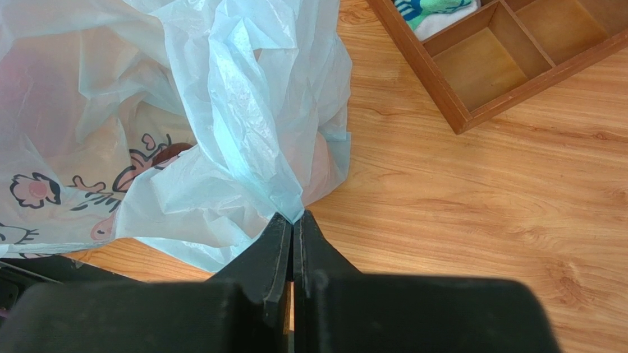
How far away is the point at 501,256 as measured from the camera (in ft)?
1.172

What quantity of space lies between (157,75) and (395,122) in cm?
26.6

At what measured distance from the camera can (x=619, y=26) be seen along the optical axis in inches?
14.01

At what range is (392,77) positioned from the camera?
407mm

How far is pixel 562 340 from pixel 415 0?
1.145 feet

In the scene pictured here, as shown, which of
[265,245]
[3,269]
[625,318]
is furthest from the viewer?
[3,269]

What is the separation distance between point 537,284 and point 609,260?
6.3 centimetres

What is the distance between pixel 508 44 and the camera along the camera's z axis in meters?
0.375

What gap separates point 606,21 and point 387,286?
0.458m

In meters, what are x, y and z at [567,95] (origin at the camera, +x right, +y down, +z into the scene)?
(0.249, -0.080, 0.371)

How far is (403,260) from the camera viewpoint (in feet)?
1.222

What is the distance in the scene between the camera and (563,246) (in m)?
0.349

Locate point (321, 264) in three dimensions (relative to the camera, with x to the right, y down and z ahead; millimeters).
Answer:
(2, 22, 90)

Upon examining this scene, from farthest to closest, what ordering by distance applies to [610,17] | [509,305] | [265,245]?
[610,17] → [265,245] → [509,305]

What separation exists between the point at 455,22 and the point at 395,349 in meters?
0.386

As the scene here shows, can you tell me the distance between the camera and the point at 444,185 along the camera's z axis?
377mm

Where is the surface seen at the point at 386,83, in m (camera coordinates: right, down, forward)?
(0.080, -0.103, 0.407)

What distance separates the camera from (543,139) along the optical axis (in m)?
0.368

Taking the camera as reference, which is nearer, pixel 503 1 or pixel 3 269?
pixel 503 1

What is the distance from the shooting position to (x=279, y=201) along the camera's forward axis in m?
0.124

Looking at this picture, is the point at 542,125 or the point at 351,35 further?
the point at 351,35

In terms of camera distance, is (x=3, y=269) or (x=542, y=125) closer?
(x=542, y=125)

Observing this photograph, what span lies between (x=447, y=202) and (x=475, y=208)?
0.086 feet
